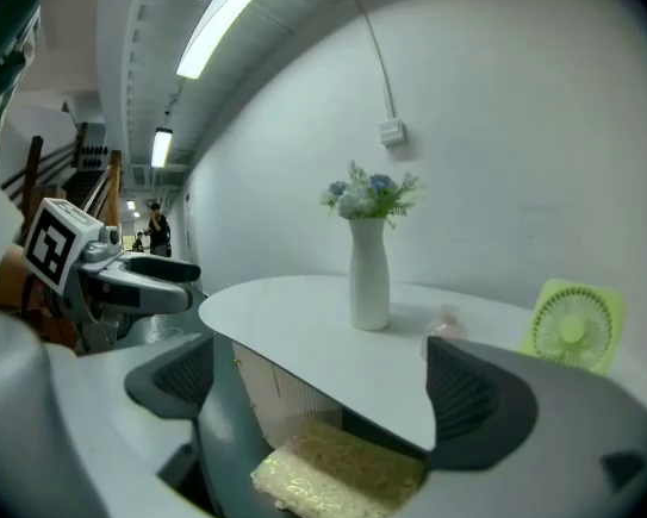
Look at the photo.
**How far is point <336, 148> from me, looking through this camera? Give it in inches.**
The camera is 30 inches from point <336, 148>.

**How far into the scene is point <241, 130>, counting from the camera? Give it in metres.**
I'd estimate 1.31 metres.

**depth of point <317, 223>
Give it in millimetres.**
The camera is 897 millimetres from point <317, 223>.

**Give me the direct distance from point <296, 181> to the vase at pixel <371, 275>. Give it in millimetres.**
The distance is about 801 millimetres.

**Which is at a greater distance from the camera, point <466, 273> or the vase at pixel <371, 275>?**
My answer is point <466, 273>.

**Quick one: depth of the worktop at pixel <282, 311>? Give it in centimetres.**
The depth is 49 centimetres.

